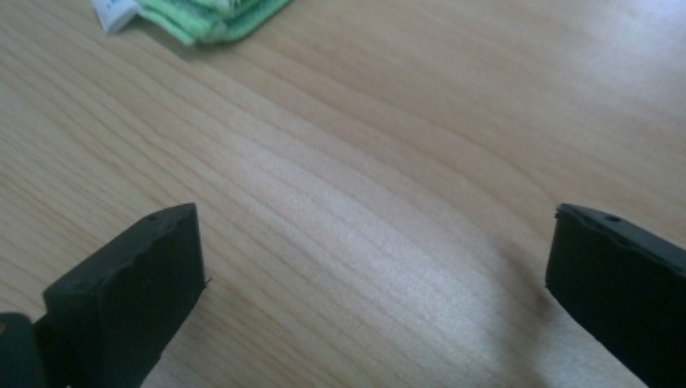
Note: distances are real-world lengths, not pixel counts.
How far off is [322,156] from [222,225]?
0.041 m

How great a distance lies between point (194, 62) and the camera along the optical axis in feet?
0.475

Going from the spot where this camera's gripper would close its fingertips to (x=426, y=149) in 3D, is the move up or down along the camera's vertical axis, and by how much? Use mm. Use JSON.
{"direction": "up", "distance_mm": 22}

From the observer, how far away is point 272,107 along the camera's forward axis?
13.4 cm

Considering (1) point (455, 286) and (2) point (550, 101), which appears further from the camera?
(2) point (550, 101)

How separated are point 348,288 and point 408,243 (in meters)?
0.023

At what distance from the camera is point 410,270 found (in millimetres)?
106

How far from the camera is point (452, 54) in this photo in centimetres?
14.2

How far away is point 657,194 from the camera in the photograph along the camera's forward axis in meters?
0.113

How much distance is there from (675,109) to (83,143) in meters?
0.217

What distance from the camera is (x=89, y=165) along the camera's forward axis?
0.410ft

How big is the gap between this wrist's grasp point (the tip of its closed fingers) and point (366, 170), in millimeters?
17

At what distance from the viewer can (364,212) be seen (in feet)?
0.376

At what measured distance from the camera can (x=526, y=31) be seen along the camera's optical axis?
14.6 centimetres

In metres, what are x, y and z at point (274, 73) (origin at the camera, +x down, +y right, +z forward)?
(-0.048, -0.027, 0.141)

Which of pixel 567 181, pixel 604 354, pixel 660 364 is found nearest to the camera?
pixel 660 364

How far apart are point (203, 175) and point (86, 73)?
0.247 feet

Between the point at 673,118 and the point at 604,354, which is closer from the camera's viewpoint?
the point at 604,354

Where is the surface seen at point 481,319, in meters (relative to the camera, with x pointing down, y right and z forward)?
(0.036, 0.040, 0.100)

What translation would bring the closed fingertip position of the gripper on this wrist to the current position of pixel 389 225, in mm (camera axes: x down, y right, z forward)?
(4, 6, 0)

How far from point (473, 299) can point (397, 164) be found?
0.049m

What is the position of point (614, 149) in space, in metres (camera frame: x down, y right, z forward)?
(-0.015, 0.094, 0.121)

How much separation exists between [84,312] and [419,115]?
113 mm

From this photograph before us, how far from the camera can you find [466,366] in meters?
0.095

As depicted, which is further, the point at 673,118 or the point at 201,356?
the point at 673,118

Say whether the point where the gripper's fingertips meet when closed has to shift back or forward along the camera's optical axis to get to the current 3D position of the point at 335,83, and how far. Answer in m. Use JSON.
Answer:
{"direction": "forward", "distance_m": 0.025}

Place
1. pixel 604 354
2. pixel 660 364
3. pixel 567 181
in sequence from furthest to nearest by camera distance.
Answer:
1. pixel 567 181
2. pixel 604 354
3. pixel 660 364
